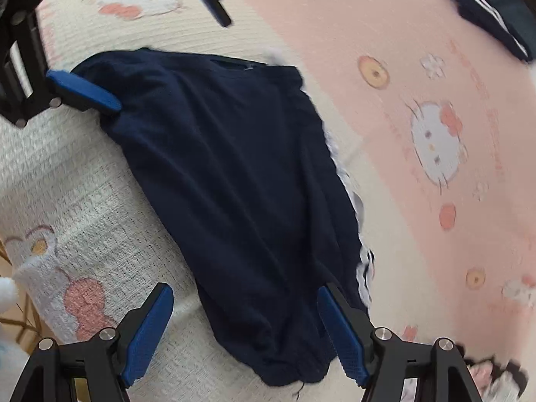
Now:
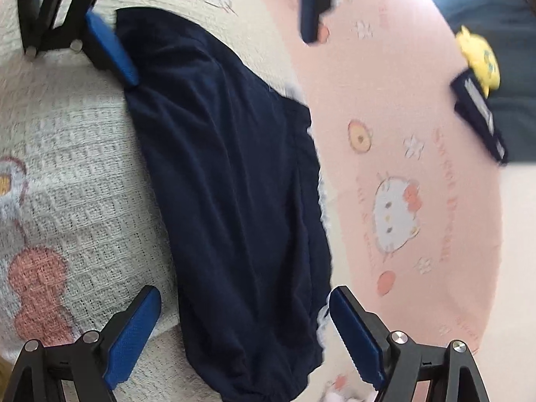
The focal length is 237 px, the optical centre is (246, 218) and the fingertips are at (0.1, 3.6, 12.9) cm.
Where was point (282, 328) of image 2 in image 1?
[310, 295]
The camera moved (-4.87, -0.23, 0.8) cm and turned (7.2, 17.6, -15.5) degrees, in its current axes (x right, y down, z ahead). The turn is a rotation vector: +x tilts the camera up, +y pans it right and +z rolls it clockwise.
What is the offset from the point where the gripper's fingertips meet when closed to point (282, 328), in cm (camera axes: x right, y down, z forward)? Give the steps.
Same point in image 1: (310, 295)
Lens distortion: small
Corrected for the turn = (310, 295) rotated by (-7.2, -17.6, 15.5) degrees = (210, 332)
Shift in x = 210 - 282 = -72 px
Pixels from centre = 210 - 246 = -36 px
Depth = (focal length * move right - pixels from centre * move ahead) / shift = (237 * (-4.87) - (-36) * 0.8) / (-72) = (-1154.19 - (-28.8)) / (-72) = -1125.39 / (-72) = 15.6 cm
Right of the camera ~ 2.6 cm
Down from the camera ~ 7.9 cm
From the fingertips = (right, down, depth) - fingertips = (2.6, 7.9, 15.6) - (0.1, 3.6, 12.9) = (2.5, 4.3, 2.7) cm
Is that point where the fingertips would close? no
